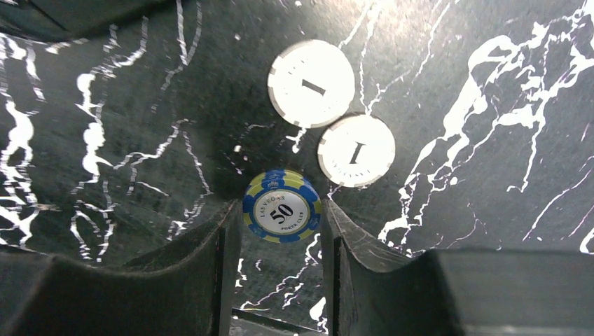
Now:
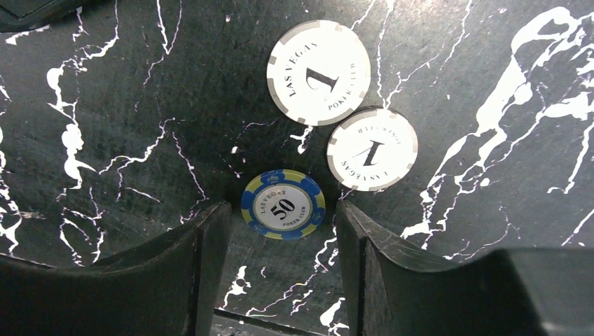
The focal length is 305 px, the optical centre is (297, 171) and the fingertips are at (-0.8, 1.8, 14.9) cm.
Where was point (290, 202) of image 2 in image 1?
[288, 207]
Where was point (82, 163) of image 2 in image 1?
[100, 158]
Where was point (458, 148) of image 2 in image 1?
[429, 150]
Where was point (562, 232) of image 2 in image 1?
[522, 228]
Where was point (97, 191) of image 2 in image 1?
[112, 185]
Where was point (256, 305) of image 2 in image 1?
[250, 298]
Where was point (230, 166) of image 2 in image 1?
[233, 163]
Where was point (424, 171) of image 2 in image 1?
[401, 170]
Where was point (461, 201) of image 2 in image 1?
[434, 198]
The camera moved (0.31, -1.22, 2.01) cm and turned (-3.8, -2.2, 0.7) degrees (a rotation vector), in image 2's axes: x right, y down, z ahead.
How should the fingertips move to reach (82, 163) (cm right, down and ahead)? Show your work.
Same point in image 1: (100, 158)
Lens distortion: small
With the camera's turn undone = (100, 158) rotated by (3.8, 2.2, -0.7) degrees = (115, 140)
Disparity in x = 115 - 82 = 33 px
Pixels from centre = 115 - 297 = -182 px
Depth = (focal length * move right - pixels from centre * move ahead) / disparity = (305 * 0.31 - (-182) * 2.01) / 33 = (94.55 - (-365.82)) / 33 = 460.37 / 33 = 14.0 cm
Right of the camera = (x - centre x) * depth / focal length = (82 - 297) * 14.0 / 305 = -9.9 cm
Down from the camera = (y - centre y) * depth / focal length = (163 - 171) * 14.0 / 305 = -0.4 cm
Offset = (right, down, depth) - fingertips = (-9.9, -0.4, 14.0) - (-0.8, 1.8, 14.9) = (-9.1, -2.2, -0.9) cm
Between the fingers? no
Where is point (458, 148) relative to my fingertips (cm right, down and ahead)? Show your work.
Same point in image 1: (429, 150)
Lens distortion: small
With the camera's turn undone = (429, 150) rotated by (3.8, 2.2, -0.7) degrees = (444, 127)
Disparity in y = 127 - 148 = -21 px
Pixels from centre = 127 - 171 = -44 px
Depth = (focal length * move down - pixels from centre * move ahead) / disparity = (305 * (-1.22) - (-44) * 2.01) / (-21) = (-372.1 - (-88.44)) / (-21) = -283.66 / (-21) = 13.5 cm
Right of the camera = (x - centre x) * depth / focal length = (458 - 297) * 13.5 / 305 = 7.1 cm
Down from the camera = (y - centre y) * depth / focal length = (148 - 171) * 13.5 / 305 = -1.0 cm
Offset = (right, down, depth) - fingertips = (7.1, -1.0, 13.5) - (-0.8, 1.8, 14.9) = (7.9, -2.8, -1.4) cm
Between the fingers? no
